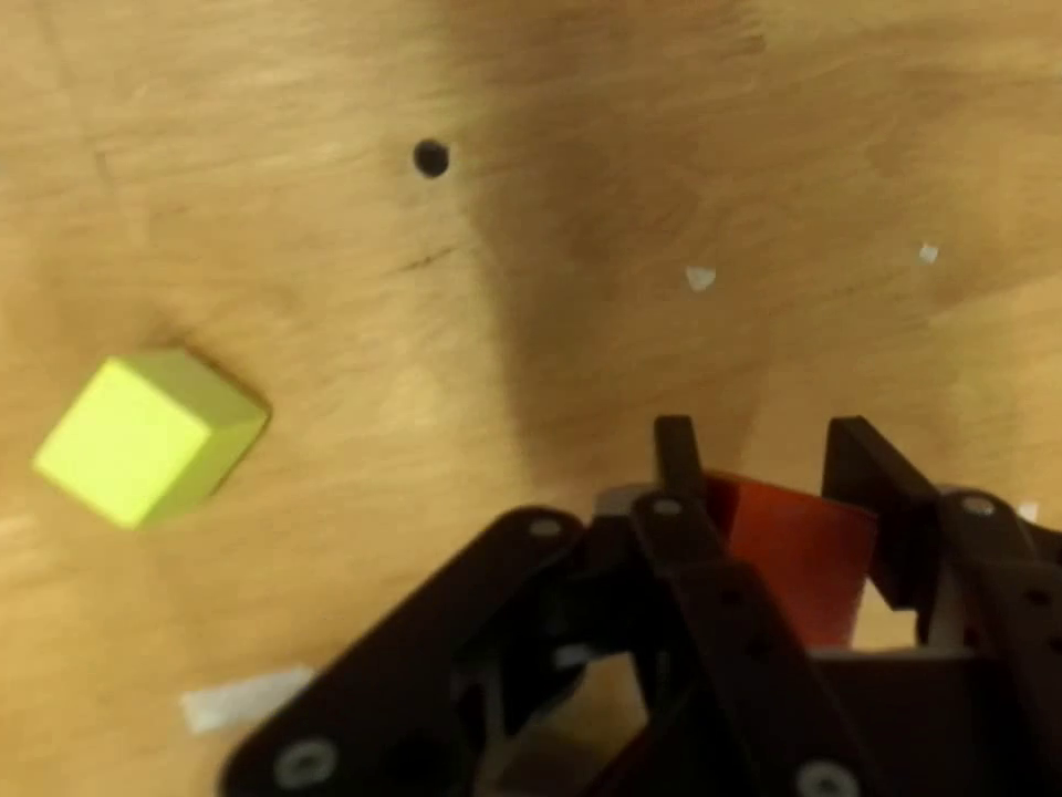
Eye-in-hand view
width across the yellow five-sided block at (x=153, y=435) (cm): 4.0
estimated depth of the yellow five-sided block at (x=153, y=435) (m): 0.190
